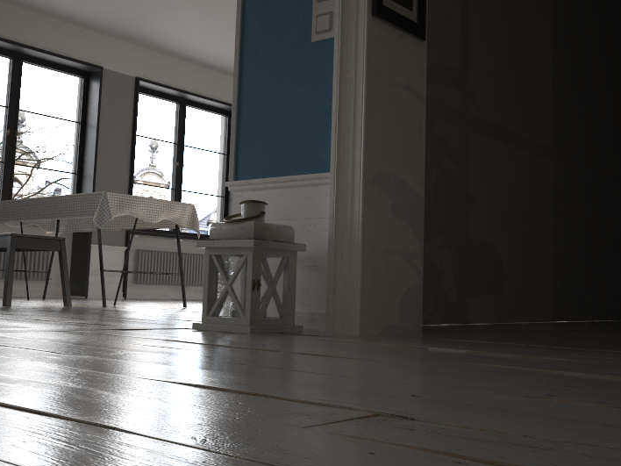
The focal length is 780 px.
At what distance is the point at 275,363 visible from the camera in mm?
1627

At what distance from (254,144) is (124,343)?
51.9 inches

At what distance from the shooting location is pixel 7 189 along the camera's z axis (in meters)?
8.19

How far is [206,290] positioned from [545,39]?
11.3ft

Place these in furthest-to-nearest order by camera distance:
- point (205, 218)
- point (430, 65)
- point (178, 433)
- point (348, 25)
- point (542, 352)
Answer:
point (205, 218) > point (430, 65) > point (348, 25) > point (542, 352) > point (178, 433)

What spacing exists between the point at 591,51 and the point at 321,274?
397 centimetres

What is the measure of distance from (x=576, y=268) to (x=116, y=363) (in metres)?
4.59

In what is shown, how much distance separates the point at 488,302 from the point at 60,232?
417 cm

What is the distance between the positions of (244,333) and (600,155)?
13.8 feet

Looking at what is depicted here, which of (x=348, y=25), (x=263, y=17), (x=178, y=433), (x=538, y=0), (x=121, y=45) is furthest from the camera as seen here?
(x=121, y=45)

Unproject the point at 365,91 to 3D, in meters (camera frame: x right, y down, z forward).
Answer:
(0.20, -0.52, 2.81)

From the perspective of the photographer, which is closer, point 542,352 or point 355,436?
point 355,436

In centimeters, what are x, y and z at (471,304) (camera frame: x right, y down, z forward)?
(89, 39, 430)

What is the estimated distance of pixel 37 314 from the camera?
12.2 feet

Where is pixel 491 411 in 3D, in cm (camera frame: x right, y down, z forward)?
(24, 23, 103)

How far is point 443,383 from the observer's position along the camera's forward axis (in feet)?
4.44

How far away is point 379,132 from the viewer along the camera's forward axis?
113 inches

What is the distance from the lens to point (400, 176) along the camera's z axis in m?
2.98

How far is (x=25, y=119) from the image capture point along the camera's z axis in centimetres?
4181

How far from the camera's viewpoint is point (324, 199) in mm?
2931

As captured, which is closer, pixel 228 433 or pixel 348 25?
pixel 228 433

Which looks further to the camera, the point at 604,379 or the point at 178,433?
the point at 604,379

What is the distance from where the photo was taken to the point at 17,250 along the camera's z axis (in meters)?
5.58
